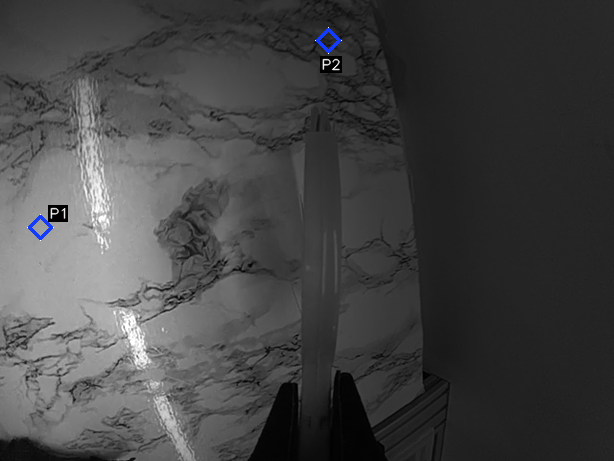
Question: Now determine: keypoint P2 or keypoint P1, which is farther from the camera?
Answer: keypoint P2

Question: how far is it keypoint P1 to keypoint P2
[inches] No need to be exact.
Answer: 10

